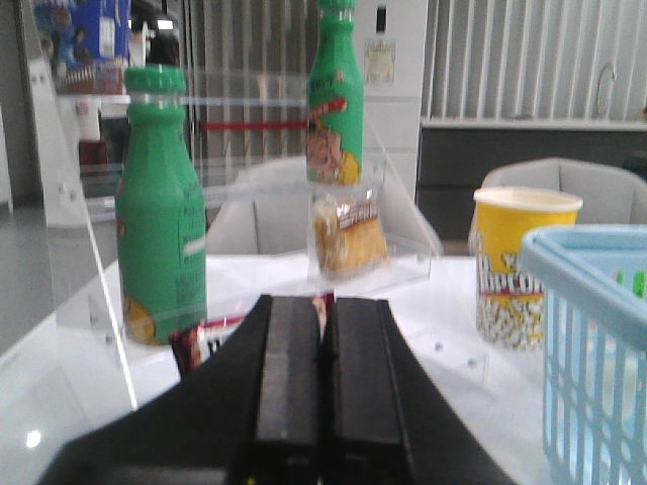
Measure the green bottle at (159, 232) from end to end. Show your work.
True span ~ 20.3 cm
Opposite edges: (158, 66), (161, 342)
Apparent span = sqrt((161 - 158)**2 + (342 - 66)**2) = 276 px
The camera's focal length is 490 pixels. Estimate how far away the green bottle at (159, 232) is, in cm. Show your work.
Distance = focal length * true span / apparent span = 490 * 20.3 / 276 = 36.0 cm
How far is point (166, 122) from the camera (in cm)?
35.8
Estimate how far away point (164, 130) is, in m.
0.36
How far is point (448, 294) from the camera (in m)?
0.78
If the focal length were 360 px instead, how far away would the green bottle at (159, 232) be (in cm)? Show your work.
Distance = focal length * true span / apparent span = 360 * 20.3 / 276 = 26.5 cm
